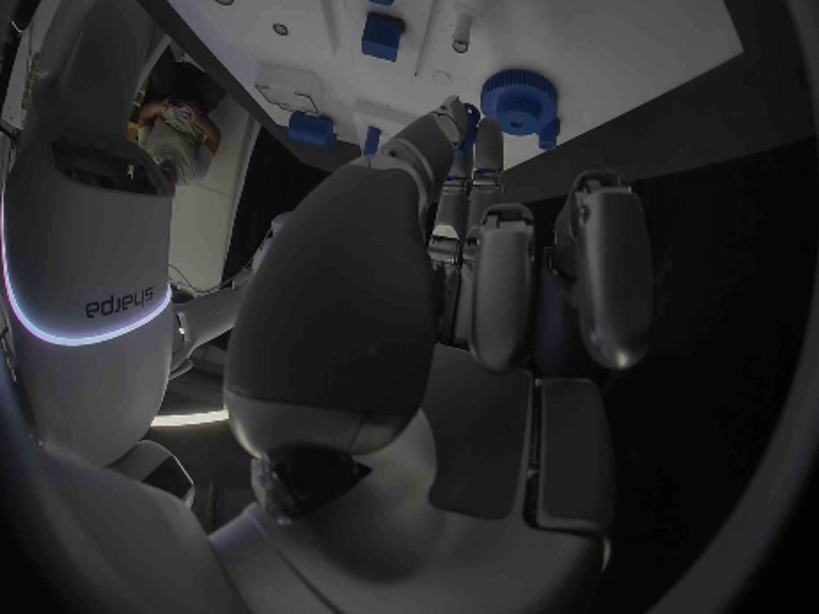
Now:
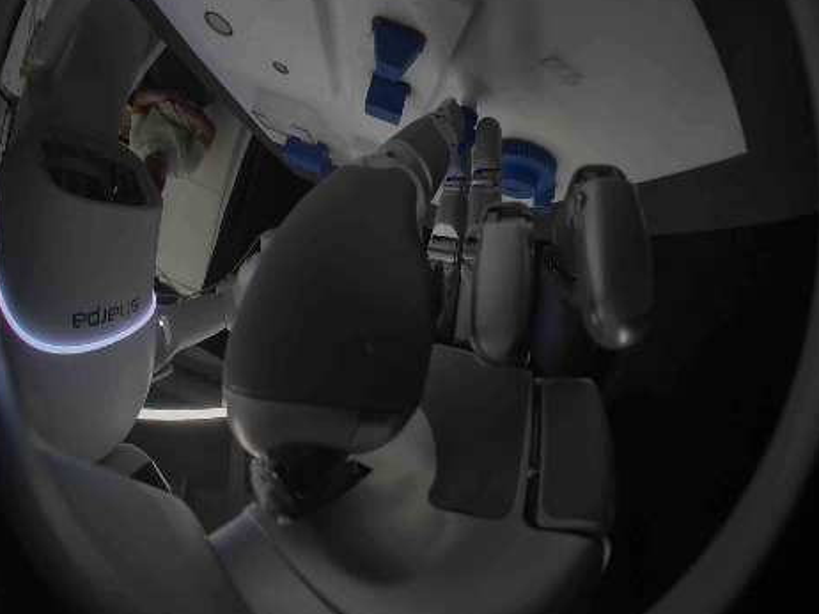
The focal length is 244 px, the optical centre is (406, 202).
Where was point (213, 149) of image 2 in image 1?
[220, 153]
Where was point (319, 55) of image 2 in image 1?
[316, 6]
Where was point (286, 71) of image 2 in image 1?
[286, 32]
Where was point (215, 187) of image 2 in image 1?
[225, 188]
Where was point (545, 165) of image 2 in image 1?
[545, 93]
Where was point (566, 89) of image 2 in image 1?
[555, 1]
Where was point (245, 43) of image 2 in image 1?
[245, 9]
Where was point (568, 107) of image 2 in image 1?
[559, 22]
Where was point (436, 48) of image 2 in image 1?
out of view
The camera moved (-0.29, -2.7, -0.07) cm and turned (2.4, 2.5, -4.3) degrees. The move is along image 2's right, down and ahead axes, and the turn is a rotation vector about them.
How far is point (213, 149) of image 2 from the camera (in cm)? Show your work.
Match in image 1: (220, 153)
Lens distortion: too large to triangulate
Estimated depth ≈ 123.8 cm
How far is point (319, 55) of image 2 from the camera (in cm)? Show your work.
Match in image 1: (316, 6)
Lens distortion: too large to triangulate
Estimated depth ≈ 13.0 cm
